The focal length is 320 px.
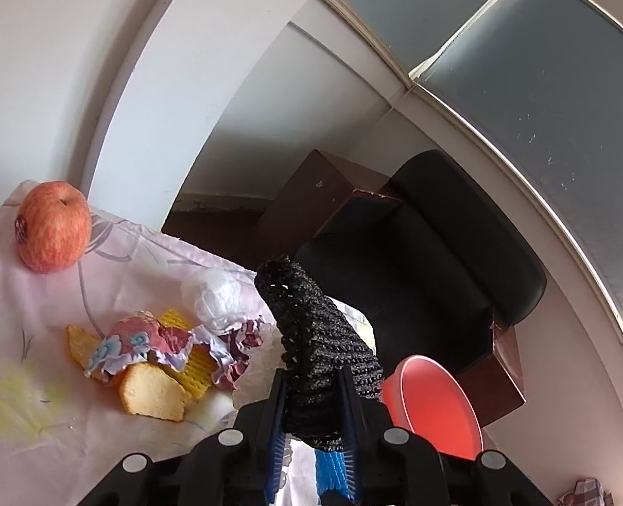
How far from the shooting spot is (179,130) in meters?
0.673

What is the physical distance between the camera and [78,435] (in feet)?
0.506

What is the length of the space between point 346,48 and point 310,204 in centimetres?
64.5

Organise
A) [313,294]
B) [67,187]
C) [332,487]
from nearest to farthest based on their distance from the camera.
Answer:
[313,294] < [332,487] < [67,187]

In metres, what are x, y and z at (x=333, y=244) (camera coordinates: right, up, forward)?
(0.067, 0.027, 0.977)

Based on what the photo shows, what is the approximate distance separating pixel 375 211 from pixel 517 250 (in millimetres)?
624

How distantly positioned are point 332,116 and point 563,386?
1671mm

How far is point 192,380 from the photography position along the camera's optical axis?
24.5cm

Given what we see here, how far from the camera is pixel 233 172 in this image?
4.160 feet

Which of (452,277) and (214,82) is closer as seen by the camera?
(214,82)

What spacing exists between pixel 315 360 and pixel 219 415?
0.184m

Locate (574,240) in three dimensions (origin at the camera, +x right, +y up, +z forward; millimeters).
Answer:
(1136, 104, 1032)

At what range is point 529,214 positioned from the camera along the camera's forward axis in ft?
3.734

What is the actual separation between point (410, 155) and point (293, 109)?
636mm

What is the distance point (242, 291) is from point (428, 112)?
1.390 meters

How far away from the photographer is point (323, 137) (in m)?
1.427

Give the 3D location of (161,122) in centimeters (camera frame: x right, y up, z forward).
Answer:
(-33.4, 30.6, 62.1)

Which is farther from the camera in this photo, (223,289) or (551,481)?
(551,481)

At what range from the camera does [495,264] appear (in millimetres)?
1104

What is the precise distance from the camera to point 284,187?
3.061ft

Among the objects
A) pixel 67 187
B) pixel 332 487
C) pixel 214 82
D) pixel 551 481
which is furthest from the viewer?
pixel 551 481

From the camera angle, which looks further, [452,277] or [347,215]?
[452,277]

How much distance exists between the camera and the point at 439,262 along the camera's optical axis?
45.36 inches
